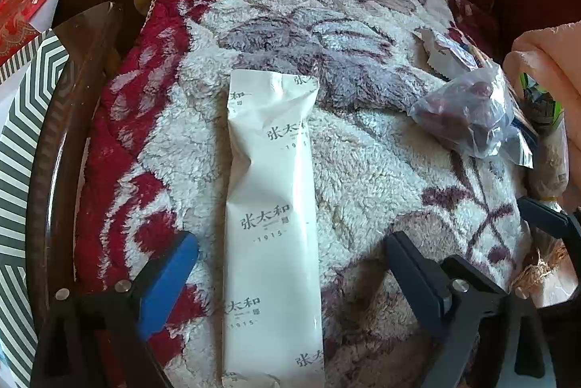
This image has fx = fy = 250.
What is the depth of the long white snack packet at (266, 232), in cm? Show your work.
Physical size ≈ 4.0 cm
Opposite edges: (224, 232), (316, 234)
Size in the image = √((316 - 224)² + (234 - 232)²) = 92 px
Distance = focal length · physical size / size in the image = 250 · 4.0 / 92 = 10.9 cm
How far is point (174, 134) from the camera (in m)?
0.13
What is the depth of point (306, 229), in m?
0.10
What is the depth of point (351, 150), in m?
0.13
